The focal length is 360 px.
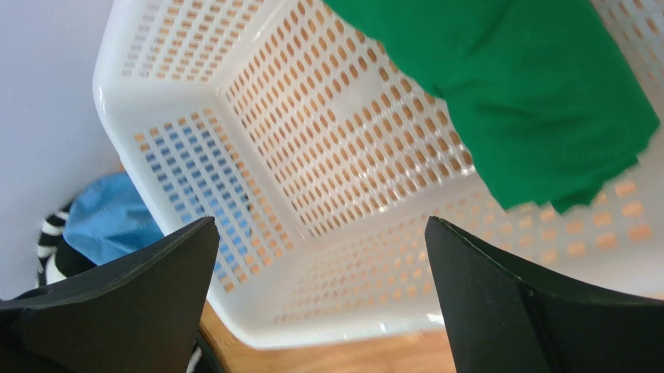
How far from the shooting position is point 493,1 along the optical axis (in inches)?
7.64

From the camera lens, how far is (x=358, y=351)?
1.279 ft

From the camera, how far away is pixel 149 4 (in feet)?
0.786

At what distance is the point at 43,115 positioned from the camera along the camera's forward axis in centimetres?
37.5

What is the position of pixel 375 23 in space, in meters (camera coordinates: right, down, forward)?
(0.028, -0.107, 0.232)

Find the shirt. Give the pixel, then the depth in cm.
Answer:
[522,92], 20.7 cm

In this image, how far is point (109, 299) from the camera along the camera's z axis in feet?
0.243

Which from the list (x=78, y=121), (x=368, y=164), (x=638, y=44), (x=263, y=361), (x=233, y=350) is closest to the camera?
(x=638, y=44)

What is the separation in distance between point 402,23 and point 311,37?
0.084 meters

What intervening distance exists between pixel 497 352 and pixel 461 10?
18.1 centimetres

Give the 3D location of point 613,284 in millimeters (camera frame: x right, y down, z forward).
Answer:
(127, 44, 164)

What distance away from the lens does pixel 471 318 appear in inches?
4.09

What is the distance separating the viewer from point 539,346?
7.2 centimetres

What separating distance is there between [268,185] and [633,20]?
29.3 cm

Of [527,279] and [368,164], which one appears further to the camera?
[368,164]

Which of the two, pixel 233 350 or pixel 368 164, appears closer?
pixel 368 164

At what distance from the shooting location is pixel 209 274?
0.139 m

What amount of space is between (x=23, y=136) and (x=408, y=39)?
0.417 metres
